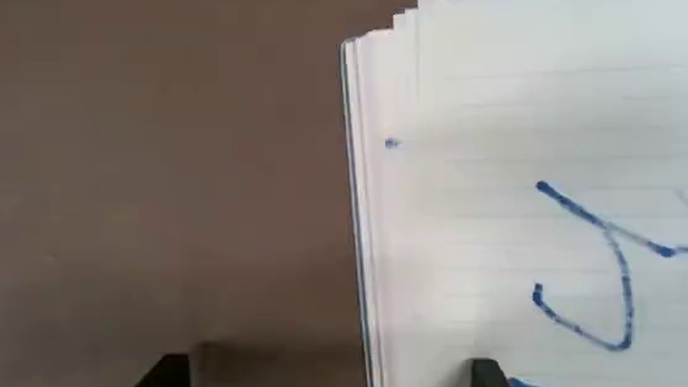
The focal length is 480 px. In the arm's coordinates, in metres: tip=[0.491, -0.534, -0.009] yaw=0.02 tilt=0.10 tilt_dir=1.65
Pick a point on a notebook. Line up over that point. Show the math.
Notebook: at (548, 139)
Going straight down, the gripper lands at: (332, 364)
Offset right in the image: about 0.063 m
Offset up in the image: about 0.071 m
Image right, in the arm's axes = (cos(yaw), sin(yaw)) = (cos(0.02), sin(0.02)) = (1.000, 0.020)
Image up, in the arm's axes = (-sin(yaw), cos(yaw)) = (-0.020, 1.000)
Move = offset right * image right + offset up * image up = 0.063 * (1.000, 0.020) + 0.071 * (-0.020, 1.000) = (0.062, 0.072) m
Goal = tip + move = (0.491, -0.534) + (0.062, 0.072) = (0.553, -0.462) m
Distance to move = sqrt(0.062^2 + 0.072^2) = 0.095 m
Lined up before moving (within 0.02 m)? 0.095 >= 0.02, so no
